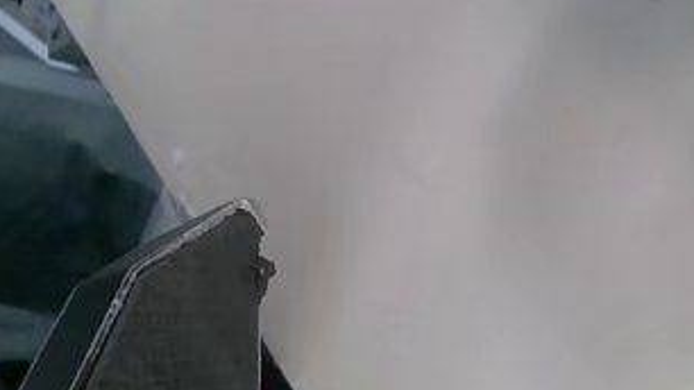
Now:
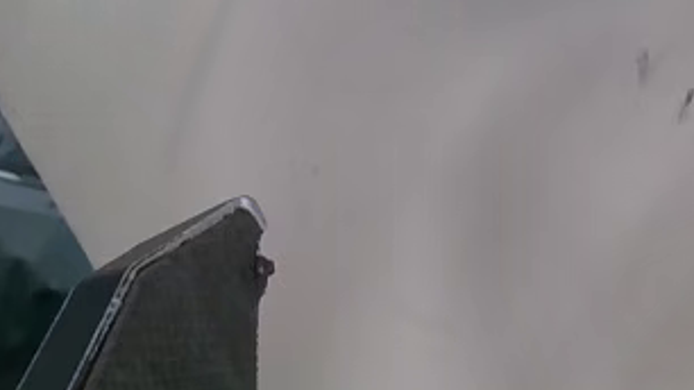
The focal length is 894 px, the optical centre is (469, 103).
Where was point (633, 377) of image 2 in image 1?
[605, 234]
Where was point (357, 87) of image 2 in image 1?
out of view
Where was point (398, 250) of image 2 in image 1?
[403, 123]
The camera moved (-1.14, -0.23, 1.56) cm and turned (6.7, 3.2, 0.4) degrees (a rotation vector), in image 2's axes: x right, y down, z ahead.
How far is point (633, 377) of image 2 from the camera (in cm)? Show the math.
Match in image 1: (605, 234)
Lens distortion: small
With the camera's turn undone = (605, 234) rotated by (-6.7, -3.2, -0.4) degrees = (558, 341)
Disparity in x = 558 − 633 = -75 px
Pixels from centre = 558 − 469 = 89 px
Depth = (focal length × move right − pixels from centre × move ahead) / disparity = (894 × (-1.14) − 89 × 1.56) / (-75) = (-1019.16 − 138.84) / (-75) = -1158 / (-75) = 15.4 cm
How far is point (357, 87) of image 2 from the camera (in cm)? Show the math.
Match in image 1: out of view, so can't triangulate
Estimated depth ≈ 20.9 cm
